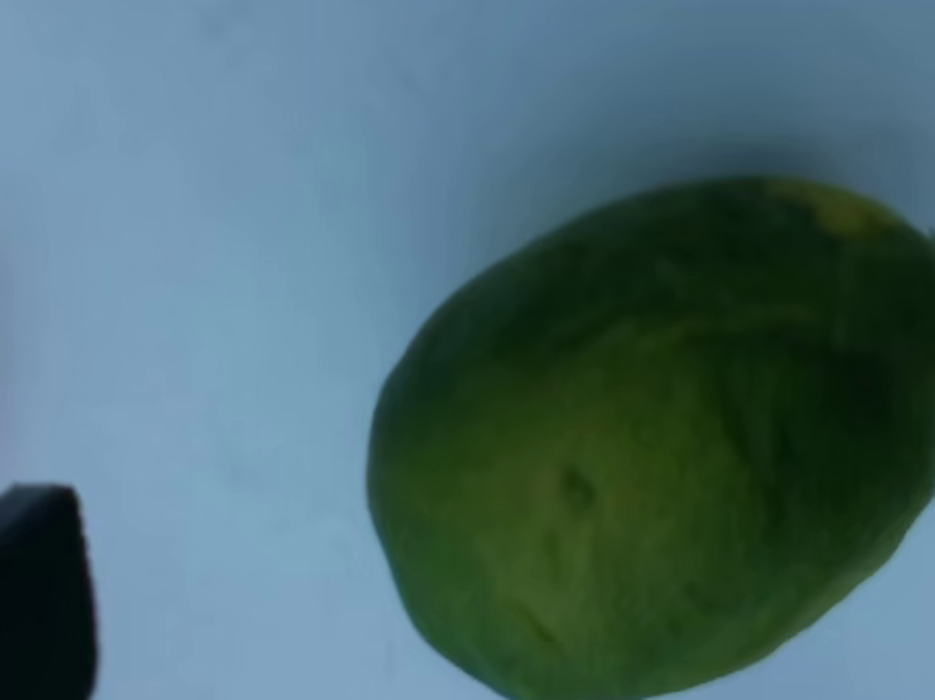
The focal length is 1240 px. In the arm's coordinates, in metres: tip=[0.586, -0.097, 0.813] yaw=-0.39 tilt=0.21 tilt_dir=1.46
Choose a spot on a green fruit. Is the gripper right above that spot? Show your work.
Green fruit: pixel (651, 444)
Spot straight below the gripper: (590, 461)
Gap right in the picture ≈ 0.007 m
Gap up in the picture ≈ 0.002 m
Picture right, in the arm's axes = (cos(yaw), sin(yaw)) = (cos(-0.39), sin(-0.39)) = (0.925, -0.380)
Picture up, in the arm's axes = (-sin(yaw), cos(yaw)) = (0.380, 0.925)
Move = gap right × picture right + gap up × picture up = 0.007 × (0.925, -0.380) + 0.002 × (0.380, 0.925) = (0.007, -0.001) m
Target = tip + move = (0.586, -0.097) + (0.007, -0.001) = (0.593, -0.098) m
Length of the move = √(0.007² + (-0.001)²) = 0.007 m
Lined up (within 0.02 m)? 0.007 < 0.02, so yes
